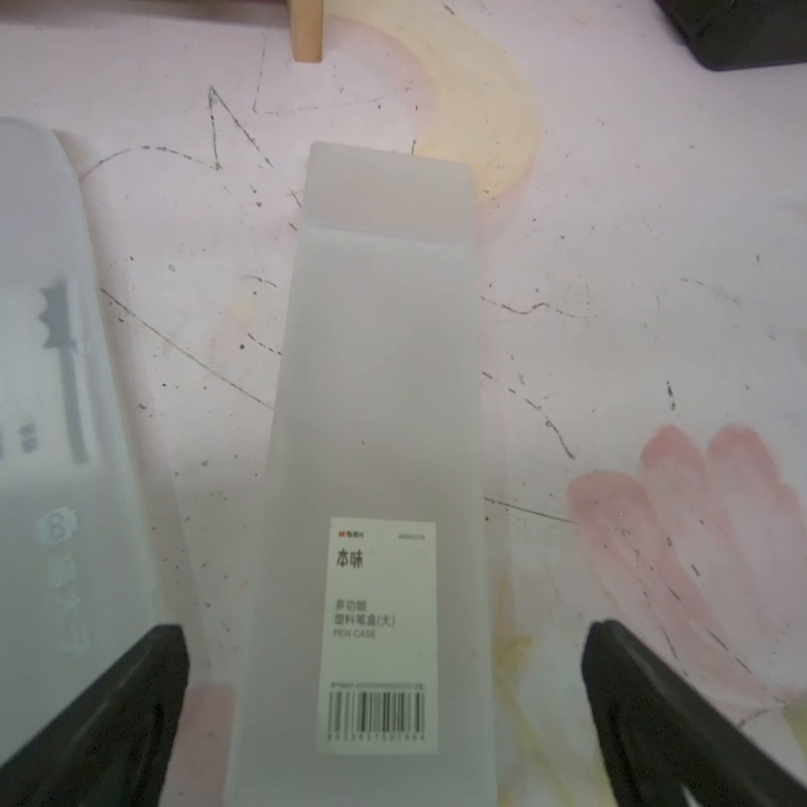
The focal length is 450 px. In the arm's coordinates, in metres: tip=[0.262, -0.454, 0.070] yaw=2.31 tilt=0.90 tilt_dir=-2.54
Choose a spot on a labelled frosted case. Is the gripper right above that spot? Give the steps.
Labelled frosted case: at (364, 699)
Where the gripper would land: (361, 636)
Error right in the image ≈ 0.001 m
Error up in the image ≈ -0.016 m
Image right, in the arm's axes = (cos(yaw), sin(yaw)) = (cos(2.31), sin(2.31)) = (-0.674, 0.739)
Image up, in the arm's axes = (-sin(yaw), cos(yaw)) = (-0.739, -0.674)
Move = error right × image right + error up × image up = 0.001 × (-0.674, 0.739) + (-0.016) × (-0.739, -0.674) = (0.011, 0.012) m
Goal = tip + move = (0.262, -0.454) + (0.011, 0.012) = (0.273, -0.442) m
Length of the move = √(0.011² + 0.012²) = 0.016 m
Lined up (within 0.02 m)? 0.016 < 0.02, so yes
